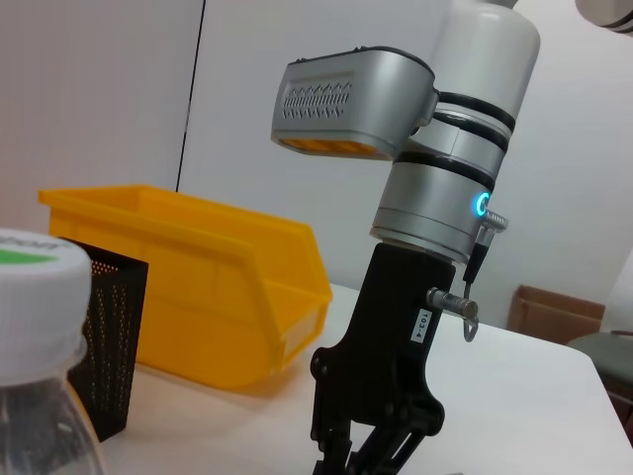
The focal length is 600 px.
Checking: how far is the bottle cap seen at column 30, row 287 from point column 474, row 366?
Somewhere around 585 mm.
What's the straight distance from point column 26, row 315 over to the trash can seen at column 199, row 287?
354 mm
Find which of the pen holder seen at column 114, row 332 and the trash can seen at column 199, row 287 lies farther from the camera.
I think the trash can.
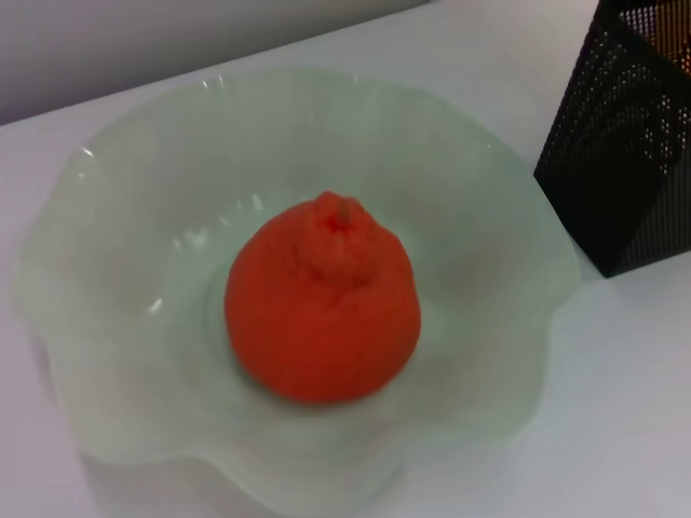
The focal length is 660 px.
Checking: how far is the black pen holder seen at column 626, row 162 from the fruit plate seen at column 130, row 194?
Somewhere around 224 mm.
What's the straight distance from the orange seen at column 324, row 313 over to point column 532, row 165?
188 mm
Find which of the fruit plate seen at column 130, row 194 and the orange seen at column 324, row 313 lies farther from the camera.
I think the fruit plate.
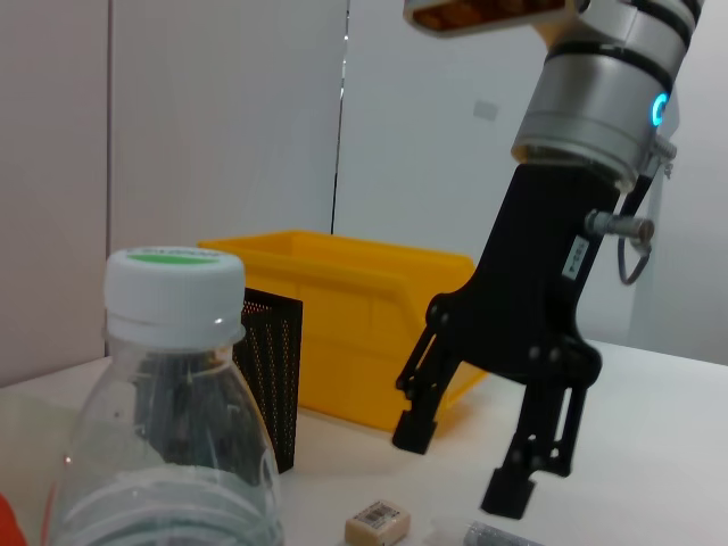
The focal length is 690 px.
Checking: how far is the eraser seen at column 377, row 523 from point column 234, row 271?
Somewhere around 248 mm.
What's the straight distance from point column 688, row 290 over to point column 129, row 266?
2588 mm
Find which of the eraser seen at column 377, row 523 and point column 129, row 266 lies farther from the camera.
I think the eraser seen at column 377, row 523.
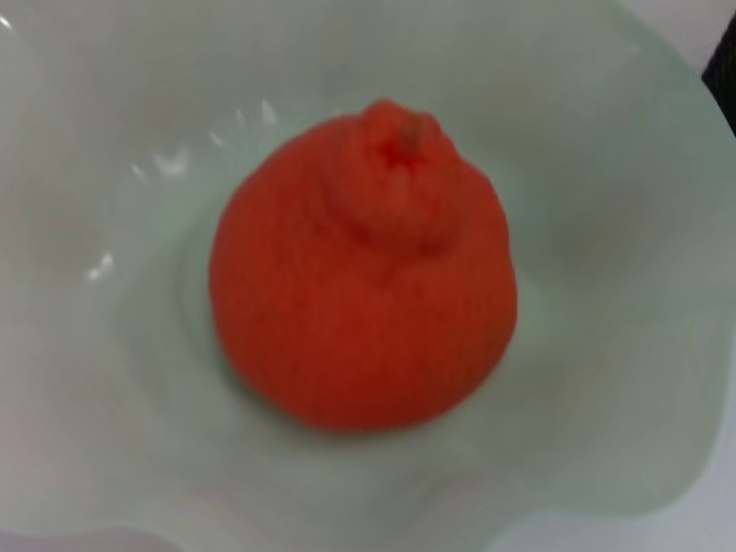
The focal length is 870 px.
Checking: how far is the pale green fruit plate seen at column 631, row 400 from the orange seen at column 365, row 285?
Somewhere around 77 mm.
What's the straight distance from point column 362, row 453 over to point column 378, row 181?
79 mm
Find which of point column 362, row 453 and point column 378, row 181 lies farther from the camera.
I think point column 362, row 453.
